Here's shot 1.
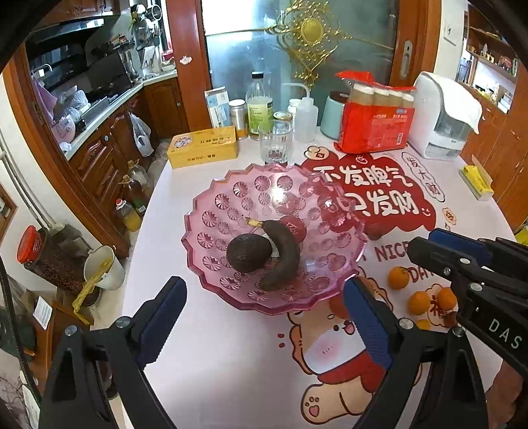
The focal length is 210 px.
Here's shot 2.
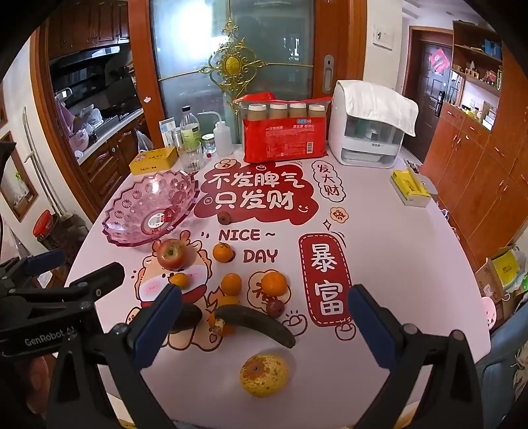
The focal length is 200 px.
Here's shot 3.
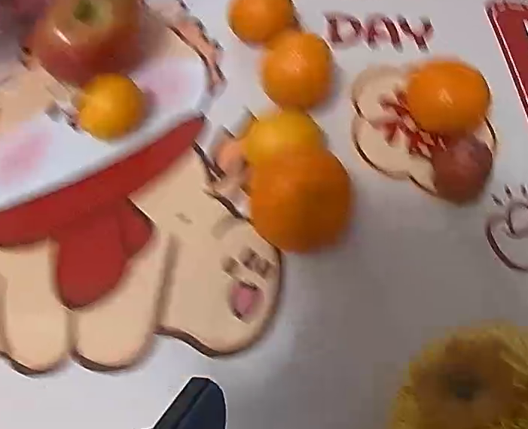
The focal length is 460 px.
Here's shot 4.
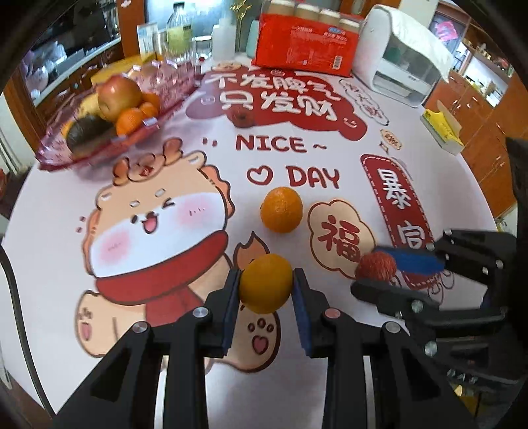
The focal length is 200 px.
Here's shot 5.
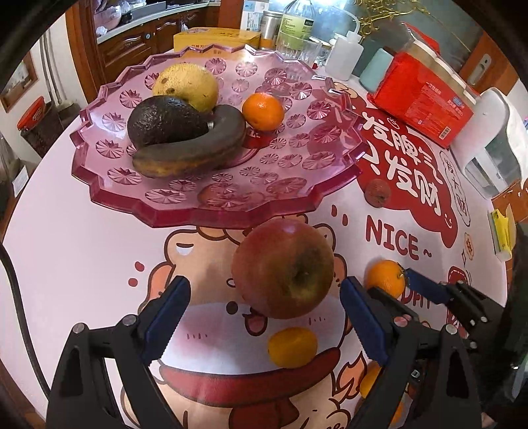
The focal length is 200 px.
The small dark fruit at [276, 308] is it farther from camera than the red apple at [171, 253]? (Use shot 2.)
nope
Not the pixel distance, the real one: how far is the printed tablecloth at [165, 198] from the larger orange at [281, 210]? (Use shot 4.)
12.3 centimeters
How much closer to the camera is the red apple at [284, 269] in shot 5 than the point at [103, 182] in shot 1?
92.7 centimeters
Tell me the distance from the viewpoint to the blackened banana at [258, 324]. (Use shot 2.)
28.8 centimeters
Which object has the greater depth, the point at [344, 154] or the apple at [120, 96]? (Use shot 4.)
the point at [344, 154]
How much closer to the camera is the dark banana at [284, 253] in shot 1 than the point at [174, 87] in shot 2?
29.6 centimeters
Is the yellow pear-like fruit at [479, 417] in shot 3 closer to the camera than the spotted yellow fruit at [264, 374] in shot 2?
yep
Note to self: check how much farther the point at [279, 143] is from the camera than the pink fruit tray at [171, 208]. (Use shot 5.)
10.8 centimeters
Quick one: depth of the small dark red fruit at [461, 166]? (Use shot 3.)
19.7 centimeters
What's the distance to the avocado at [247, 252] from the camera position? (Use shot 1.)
28.1 centimeters
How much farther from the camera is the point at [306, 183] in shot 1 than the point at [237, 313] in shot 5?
24.1 centimeters
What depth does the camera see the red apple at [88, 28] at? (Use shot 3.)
23.1 centimeters
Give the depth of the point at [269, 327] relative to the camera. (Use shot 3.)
19.6 centimeters
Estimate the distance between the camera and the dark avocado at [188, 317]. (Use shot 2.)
29.0 centimeters
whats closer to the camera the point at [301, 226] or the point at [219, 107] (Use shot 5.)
the point at [301, 226]
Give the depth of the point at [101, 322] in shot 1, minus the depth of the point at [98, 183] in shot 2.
-27.1 centimeters
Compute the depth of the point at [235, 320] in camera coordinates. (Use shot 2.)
27.4 centimeters
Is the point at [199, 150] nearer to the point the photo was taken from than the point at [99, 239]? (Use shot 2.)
nope
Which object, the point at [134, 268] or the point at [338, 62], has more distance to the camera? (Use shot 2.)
the point at [338, 62]
